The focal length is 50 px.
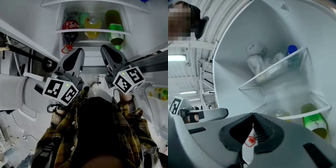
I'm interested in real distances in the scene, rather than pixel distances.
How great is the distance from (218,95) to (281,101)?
0.477 m

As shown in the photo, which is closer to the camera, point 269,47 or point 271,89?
point 269,47

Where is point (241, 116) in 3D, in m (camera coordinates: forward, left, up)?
(0.084, 0.019, -0.056)

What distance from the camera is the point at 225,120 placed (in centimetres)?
6.4

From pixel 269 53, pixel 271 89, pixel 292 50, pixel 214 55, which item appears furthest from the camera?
pixel 271 89

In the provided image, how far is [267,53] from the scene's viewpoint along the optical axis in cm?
39.6

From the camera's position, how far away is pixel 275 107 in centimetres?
45.3

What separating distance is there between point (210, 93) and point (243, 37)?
1.149 m

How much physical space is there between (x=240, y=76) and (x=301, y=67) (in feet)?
1.442

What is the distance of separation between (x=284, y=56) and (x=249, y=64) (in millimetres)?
239

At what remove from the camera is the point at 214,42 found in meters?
1.222

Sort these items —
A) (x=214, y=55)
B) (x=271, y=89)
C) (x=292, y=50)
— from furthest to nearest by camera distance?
(x=271, y=89) > (x=214, y=55) > (x=292, y=50)

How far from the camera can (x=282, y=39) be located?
271 mm

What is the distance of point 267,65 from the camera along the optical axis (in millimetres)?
287

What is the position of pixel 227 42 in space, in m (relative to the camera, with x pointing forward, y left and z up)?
(0.241, 0.135, 0.228)

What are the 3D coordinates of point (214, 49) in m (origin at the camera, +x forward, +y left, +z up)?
(1.081, 0.958, 0.885)

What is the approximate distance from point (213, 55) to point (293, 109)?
2.006 meters

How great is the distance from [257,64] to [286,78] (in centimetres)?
26.6

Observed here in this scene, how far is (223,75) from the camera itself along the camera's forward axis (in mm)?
326

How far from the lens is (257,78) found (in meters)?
0.378

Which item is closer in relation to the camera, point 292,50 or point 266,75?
point 292,50

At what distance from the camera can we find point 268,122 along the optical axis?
0.067m

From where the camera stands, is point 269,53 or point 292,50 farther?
point 269,53
